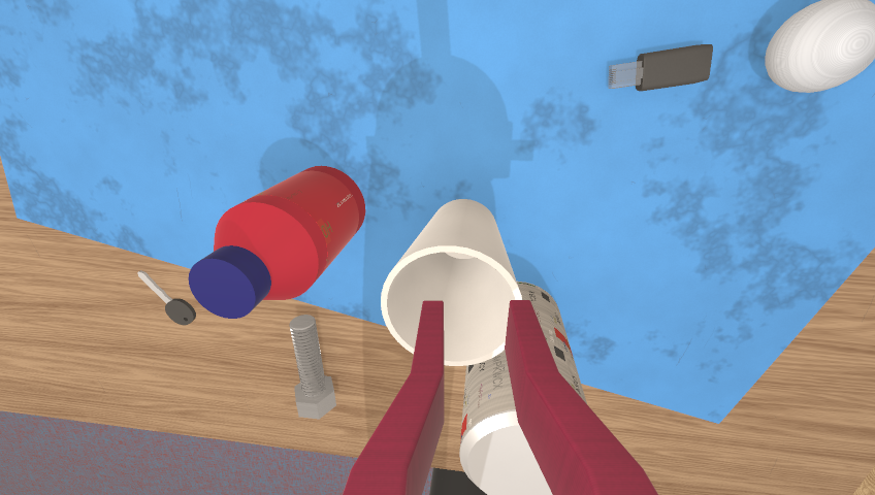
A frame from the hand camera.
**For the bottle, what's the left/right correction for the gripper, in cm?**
left by 8.8 centimetres

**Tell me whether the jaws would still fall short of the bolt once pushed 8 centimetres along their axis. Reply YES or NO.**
YES

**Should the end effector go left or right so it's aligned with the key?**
left

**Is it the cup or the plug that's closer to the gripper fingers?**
the cup

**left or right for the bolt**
left

